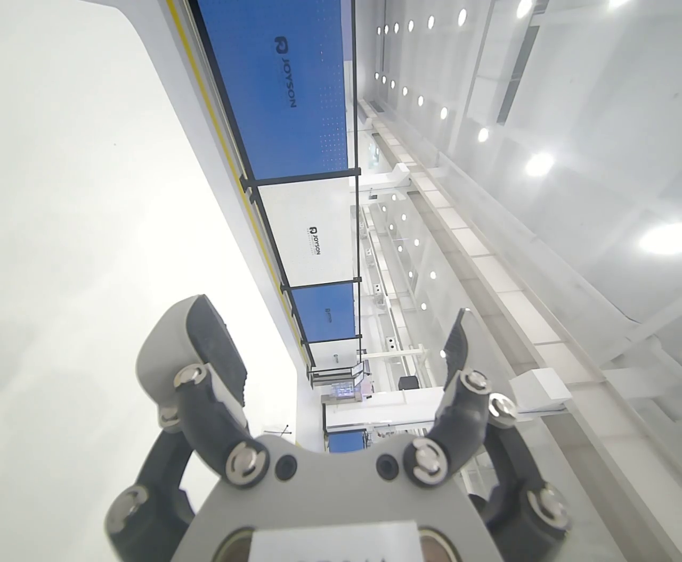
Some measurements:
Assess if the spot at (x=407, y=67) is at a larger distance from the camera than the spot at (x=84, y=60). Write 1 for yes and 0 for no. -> 1
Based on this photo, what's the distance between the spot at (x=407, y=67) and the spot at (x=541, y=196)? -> Approximately 18.3 feet.
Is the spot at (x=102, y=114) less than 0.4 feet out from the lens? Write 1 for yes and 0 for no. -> 0
